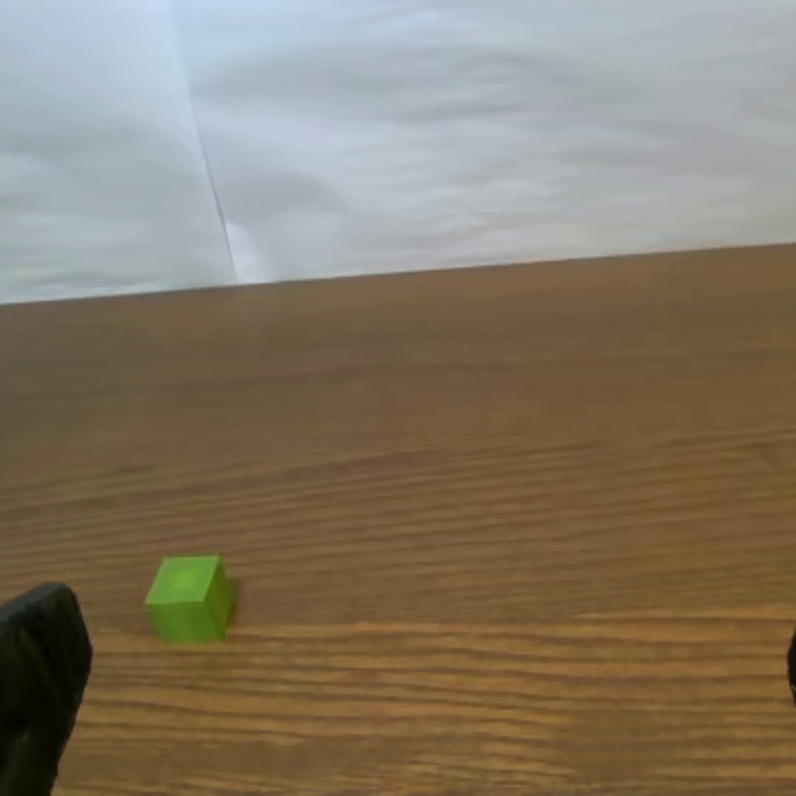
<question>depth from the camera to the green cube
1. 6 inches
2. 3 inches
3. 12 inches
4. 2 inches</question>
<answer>3</answer>
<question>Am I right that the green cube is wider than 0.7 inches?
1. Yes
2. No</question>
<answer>1</answer>
